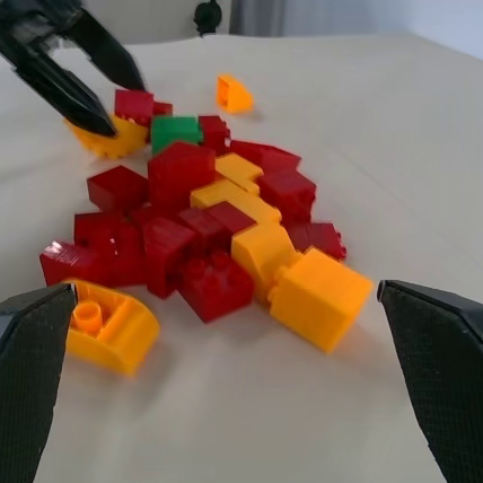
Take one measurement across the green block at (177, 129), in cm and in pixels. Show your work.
Actual span ~ 3.9 cm
Edges: (152, 136), (199, 124)
Apparent span = sqrt((199 - 152)**2 + (136 - 124)**2) = 49 px
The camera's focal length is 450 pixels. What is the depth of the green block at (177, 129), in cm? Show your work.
Depth = focal length * actual span / apparent span = 450 * 3.9 / 49 = 35.8 cm
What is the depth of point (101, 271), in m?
0.23
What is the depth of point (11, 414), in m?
0.07
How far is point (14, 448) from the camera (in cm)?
6.9
